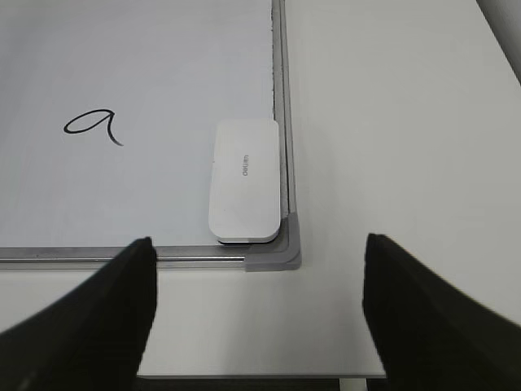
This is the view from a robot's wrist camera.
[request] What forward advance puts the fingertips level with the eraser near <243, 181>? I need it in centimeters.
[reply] I'd say 21.6 cm.
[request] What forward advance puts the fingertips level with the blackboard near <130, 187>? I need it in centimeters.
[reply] I'd say 25.2 cm.
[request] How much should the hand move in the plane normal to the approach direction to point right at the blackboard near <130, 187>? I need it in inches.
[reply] It's 4.7 in to the left and 3.6 in down in the gripper's frame.
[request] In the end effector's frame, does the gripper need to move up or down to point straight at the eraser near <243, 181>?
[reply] To aim directly at the eraser near <243, 181>, the end effector must shift, in its own frame, down.
